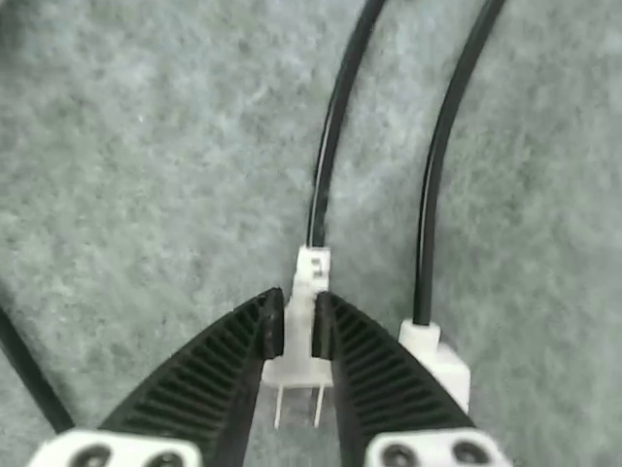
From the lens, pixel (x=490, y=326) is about 15 cm away.
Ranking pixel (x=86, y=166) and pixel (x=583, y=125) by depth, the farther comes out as pixel (x=583, y=125).
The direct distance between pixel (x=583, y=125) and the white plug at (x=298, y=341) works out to 11 cm.
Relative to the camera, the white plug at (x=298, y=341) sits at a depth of 13 cm.
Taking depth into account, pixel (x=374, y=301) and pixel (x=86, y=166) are 9 cm apart.
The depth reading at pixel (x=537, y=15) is 13 cm.
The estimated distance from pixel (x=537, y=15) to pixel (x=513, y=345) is 11 cm.
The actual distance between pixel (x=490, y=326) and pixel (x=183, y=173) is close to 11 cm.
